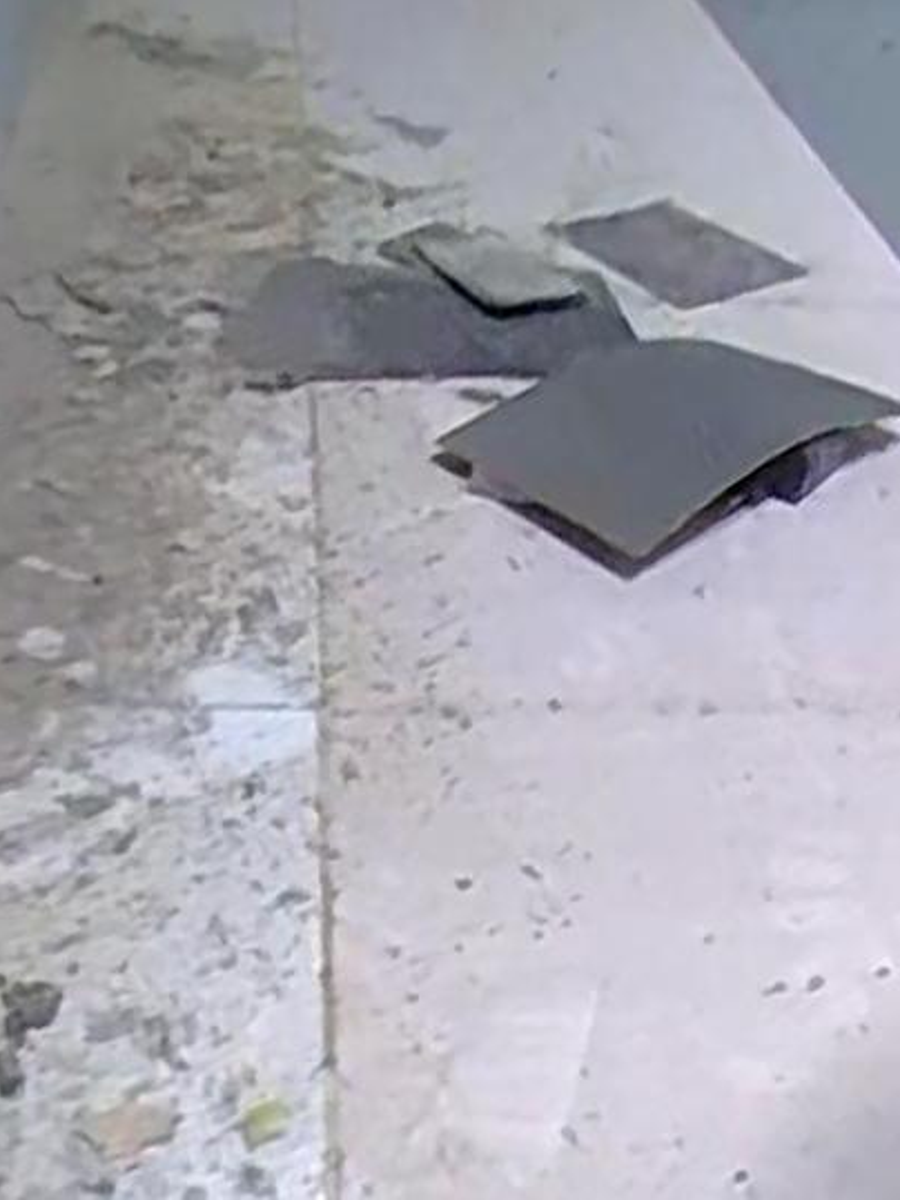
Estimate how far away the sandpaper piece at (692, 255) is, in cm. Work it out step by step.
Endpoints: (550, 227), (805, 272)
Physical span ≈ 17.6 cm
Span in pixels = sqrt((805 - 550)^2 + (272 - 227)^2) = 259 px
Focal length ≈ 1550 px
Depth = focal length * physical span / span in pixels = 1550 * 17.6 / 259 = 105.3 cm
